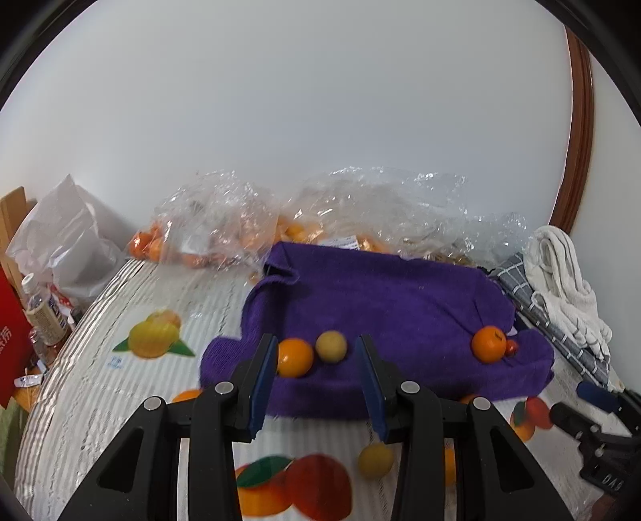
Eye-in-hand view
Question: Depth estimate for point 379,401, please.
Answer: 2.7 in

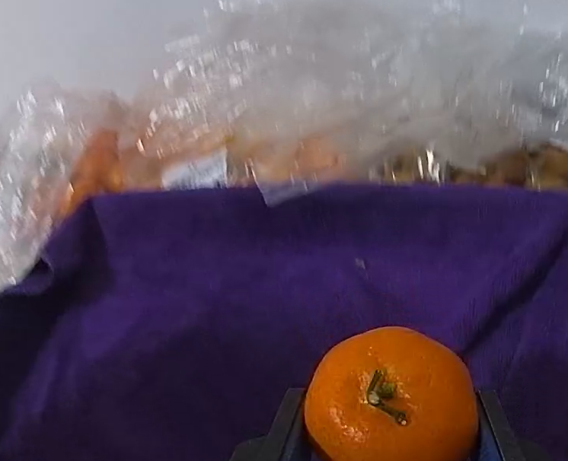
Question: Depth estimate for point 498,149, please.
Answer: 8.2 in

